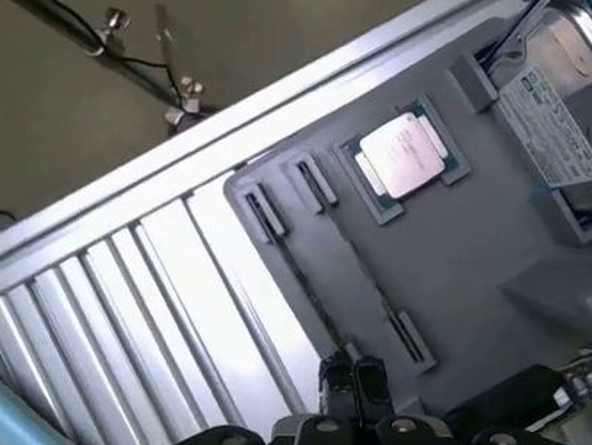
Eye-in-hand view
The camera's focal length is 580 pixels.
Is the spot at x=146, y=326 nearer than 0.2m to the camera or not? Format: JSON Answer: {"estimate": false}
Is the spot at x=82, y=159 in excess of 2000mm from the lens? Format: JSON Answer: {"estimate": false}
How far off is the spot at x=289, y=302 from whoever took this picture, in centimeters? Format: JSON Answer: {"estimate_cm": 35.9}
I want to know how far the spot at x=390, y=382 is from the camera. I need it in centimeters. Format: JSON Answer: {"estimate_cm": 34.7}
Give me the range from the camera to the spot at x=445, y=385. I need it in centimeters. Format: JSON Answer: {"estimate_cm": 34.4}
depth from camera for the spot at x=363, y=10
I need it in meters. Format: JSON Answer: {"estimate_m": 1.196}
